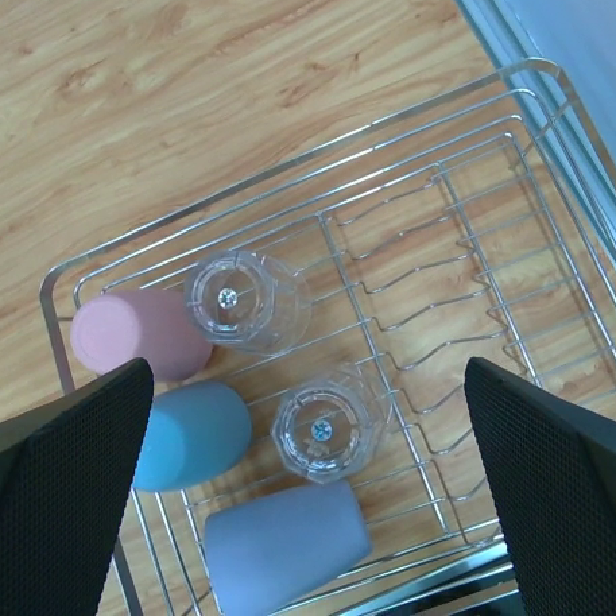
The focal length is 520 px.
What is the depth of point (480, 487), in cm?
42.1
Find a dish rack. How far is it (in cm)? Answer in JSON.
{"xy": [436, 231], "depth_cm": 45.3}
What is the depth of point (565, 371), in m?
0.422
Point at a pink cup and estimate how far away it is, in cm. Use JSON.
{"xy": [127, 325], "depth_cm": 34.2}
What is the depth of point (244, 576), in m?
0.343
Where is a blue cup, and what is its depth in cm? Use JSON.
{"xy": [200, 426], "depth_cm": 35.1}
